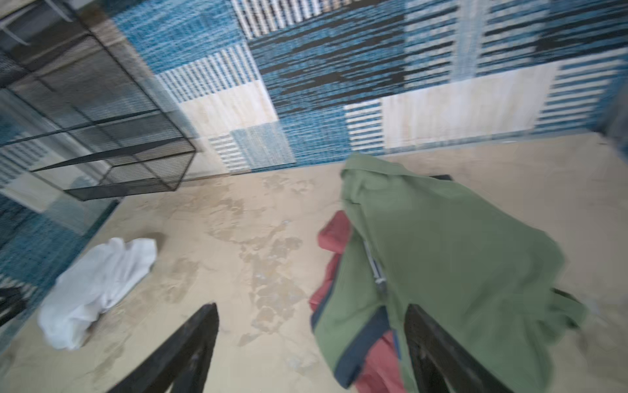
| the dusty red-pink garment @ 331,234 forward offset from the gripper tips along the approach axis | 19.4 cm |
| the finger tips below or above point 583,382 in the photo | Above |
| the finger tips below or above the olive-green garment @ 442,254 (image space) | Below |
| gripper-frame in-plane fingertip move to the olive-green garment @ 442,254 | Right 12.4 cm and down 5.2 cm |
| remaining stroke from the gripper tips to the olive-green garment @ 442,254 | 9.6 cm |
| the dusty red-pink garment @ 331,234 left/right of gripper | Right |
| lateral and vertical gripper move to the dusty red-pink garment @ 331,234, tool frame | Right 3.3 cm and down 10.2 cm |
